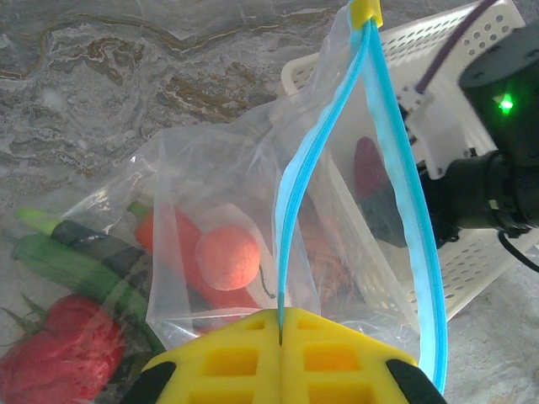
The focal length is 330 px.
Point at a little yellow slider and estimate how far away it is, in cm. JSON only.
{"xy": [365, 12], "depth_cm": 12.4}
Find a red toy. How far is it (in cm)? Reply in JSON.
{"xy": [63, 345], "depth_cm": 20.5}
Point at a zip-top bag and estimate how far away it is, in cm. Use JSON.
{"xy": [210, 177], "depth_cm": 31.5}
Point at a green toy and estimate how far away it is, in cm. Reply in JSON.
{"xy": [59, 261], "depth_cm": 24.7}
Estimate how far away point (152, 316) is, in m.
0.260
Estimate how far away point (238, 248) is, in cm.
25.2
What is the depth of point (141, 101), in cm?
31.2
